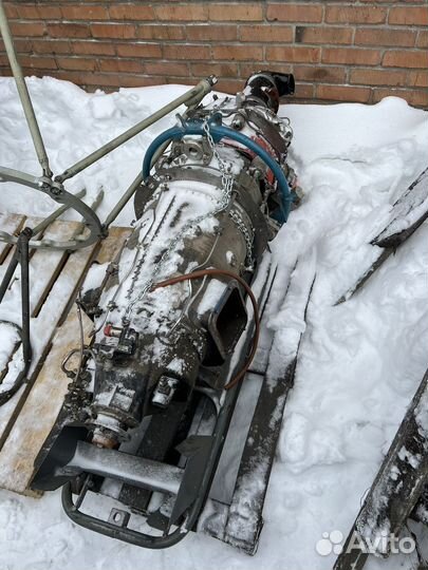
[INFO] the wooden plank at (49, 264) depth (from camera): 106.9 inches
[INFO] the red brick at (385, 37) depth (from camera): 107.3 inches
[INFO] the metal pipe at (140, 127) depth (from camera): 97.9 inches
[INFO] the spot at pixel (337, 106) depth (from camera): 118.2 inches
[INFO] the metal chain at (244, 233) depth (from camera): 87.3 inches
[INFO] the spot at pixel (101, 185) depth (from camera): 118.9 inches
